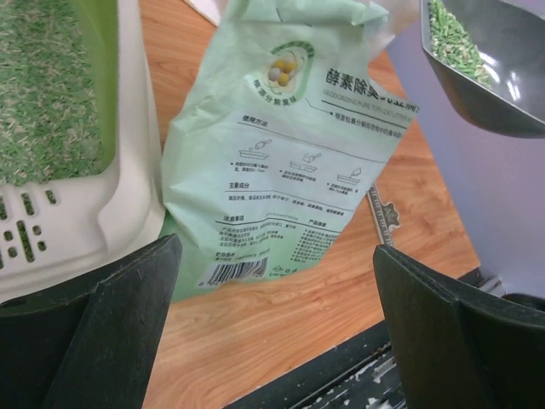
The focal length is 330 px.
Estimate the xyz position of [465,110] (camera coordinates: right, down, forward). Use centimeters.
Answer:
(10.9, -5.7, 19.2)

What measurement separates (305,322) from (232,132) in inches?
9.71

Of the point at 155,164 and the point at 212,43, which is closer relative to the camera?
the point at 212,43

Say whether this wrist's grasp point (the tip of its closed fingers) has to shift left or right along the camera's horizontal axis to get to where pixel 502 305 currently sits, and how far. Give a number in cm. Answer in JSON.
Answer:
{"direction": "right", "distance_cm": 5.7}

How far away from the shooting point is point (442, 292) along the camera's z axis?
90 mm

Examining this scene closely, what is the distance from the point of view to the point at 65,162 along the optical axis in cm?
27.6

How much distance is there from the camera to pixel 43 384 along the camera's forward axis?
6.8 cm

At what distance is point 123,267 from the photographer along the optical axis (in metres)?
0.10

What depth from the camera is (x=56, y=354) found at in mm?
68

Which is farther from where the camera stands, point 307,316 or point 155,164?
point 307,316

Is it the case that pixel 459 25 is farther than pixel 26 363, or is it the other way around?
pixel 459 25

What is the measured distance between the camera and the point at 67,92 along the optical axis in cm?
30.0

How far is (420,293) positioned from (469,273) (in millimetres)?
699

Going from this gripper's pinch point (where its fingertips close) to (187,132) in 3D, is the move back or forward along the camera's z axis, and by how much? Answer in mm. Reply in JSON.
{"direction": "forward", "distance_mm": 65}

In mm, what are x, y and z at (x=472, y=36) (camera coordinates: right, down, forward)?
(119, -105, 201)

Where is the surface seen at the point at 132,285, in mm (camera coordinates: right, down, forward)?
(-45, 24, 103)

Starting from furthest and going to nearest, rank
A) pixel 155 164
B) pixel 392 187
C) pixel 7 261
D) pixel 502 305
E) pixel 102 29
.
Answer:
pixel 392 187, pixel 102 29, pixel 155 164, pixel 7 261, pixel 502 305

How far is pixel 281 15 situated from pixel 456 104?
118 millimetres

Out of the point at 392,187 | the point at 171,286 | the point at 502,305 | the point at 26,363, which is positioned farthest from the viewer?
the point at 392,187

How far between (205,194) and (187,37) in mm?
307

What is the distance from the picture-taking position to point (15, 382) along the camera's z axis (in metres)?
0.06

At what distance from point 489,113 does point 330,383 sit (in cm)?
32.6

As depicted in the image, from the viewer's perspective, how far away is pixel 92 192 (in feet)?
0.69

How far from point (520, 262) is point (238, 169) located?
75.4 cm

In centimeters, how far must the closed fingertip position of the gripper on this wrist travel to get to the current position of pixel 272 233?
14.9

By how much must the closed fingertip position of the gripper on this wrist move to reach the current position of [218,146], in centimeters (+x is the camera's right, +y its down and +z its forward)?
(-4.1, -6.1, 8.3)

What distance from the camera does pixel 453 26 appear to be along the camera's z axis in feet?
0.60
